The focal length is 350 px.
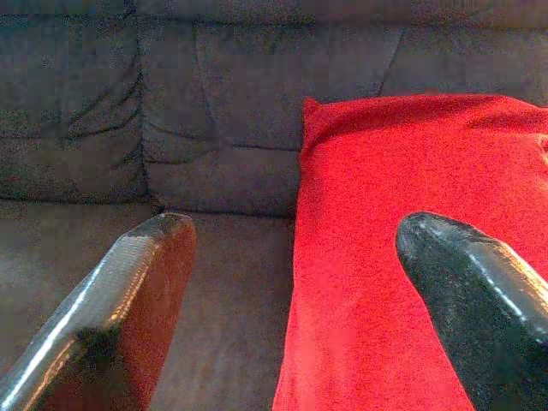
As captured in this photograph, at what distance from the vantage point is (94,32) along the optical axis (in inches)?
20.32

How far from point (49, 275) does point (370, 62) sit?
0.536 m

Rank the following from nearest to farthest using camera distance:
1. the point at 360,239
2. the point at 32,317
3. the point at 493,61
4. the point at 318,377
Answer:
the point at 318,377 < the point at 360,239 < the point at 32,317 < the point at 493,61

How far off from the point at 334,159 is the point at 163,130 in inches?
11.27

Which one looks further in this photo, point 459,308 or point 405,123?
point 405,123

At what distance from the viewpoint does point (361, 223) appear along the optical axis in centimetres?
38.4

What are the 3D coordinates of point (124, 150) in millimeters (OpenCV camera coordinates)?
(-256, -89, 578)

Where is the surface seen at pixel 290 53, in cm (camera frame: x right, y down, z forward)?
(1.8, -21.4, 49.4)

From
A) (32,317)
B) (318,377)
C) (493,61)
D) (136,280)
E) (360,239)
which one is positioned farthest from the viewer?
(493,61)

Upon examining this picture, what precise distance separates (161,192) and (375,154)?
0.370 m

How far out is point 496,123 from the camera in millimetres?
452

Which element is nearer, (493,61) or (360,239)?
(360,239)

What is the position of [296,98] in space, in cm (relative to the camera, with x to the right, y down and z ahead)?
(2.7, -15.3, 50.7)

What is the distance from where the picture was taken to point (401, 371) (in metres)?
0.281

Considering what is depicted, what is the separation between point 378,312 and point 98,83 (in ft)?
1.698

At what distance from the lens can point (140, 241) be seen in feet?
0.238

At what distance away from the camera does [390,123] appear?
46.9cm

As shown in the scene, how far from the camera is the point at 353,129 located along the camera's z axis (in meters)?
0.475

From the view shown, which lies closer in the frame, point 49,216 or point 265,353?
point 265,353

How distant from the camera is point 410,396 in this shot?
26.8 cm

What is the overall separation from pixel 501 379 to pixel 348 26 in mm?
510

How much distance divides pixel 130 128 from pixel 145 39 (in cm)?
13.8

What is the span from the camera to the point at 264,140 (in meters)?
0.536
